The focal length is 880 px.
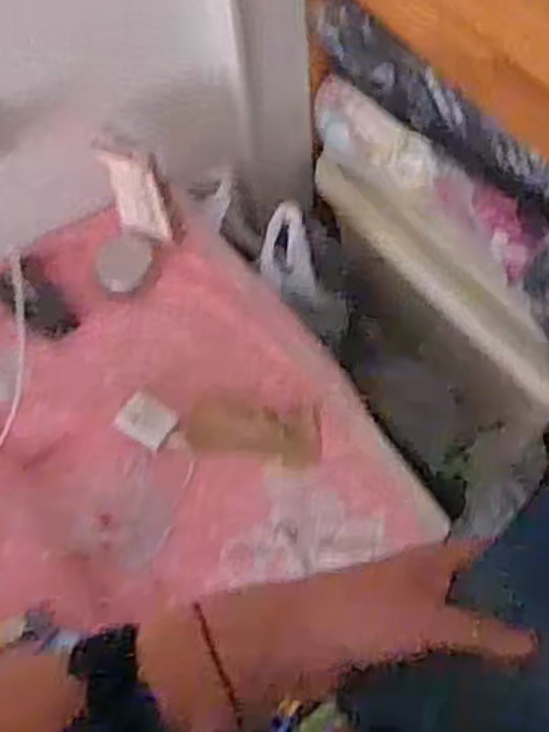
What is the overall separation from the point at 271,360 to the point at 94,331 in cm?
22.1

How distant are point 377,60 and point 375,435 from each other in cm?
46.0

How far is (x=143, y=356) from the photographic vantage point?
115.4 centimetres

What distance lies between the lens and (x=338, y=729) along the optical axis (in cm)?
44.9

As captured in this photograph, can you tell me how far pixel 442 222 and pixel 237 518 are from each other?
47.7cm

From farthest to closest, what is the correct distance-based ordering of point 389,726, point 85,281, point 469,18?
point 85,281
point 469,18
point 389,726

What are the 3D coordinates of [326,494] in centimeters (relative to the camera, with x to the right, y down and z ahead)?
(6.3, 14.0, 103.8)

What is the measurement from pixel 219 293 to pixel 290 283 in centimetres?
10.3

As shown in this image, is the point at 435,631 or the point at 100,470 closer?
the point at 435,631

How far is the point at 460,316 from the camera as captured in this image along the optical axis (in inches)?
50.07

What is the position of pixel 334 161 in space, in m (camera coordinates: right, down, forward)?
(0.086, -0.297, 1.250)

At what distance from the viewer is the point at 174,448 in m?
1.083

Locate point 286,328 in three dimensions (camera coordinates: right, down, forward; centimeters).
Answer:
(1.8, -5.2, 115.8)

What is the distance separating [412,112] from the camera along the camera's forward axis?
1075 millimetres

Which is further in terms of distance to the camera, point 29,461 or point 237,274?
point 237,274

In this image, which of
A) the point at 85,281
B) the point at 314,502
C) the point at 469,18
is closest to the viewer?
the point at 469,18

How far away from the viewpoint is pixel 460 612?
464 millimetres

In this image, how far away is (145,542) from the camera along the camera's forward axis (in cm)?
105.6

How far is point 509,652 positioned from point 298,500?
59.5cm

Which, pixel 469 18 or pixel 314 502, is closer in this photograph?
pixel 469 18

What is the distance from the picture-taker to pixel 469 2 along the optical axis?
793 mm

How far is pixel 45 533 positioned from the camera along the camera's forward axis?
104.7cm

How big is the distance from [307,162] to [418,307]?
0.274 meters
